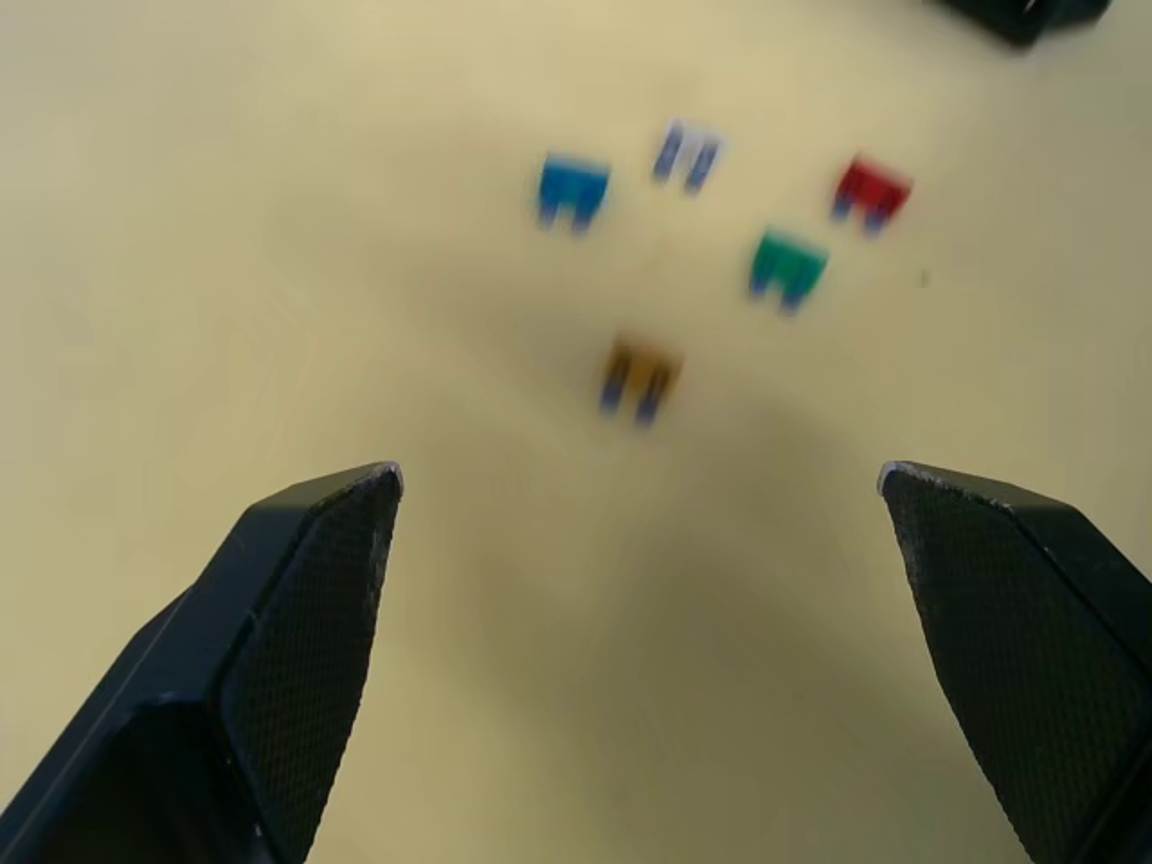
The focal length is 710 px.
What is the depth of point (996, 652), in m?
0.076
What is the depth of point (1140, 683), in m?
0.058
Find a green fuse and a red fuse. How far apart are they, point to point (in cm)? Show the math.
Green fuse: pixel (785, 261), depth ≈ 18.9 cm
Red fuse: pixel (866, 188), depth ≈ 19.7 cm
Offset in the image plane ≈ 3.4 cm
Depth offset = 19.7 - 18.9 = 0.8 cm
Straight-line distance = sqrt(offset in the image plane^2 + depth offset^2) = sqrt(3.4^2 + 0.8^2) = 3.5 cm
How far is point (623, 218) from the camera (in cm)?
19.7
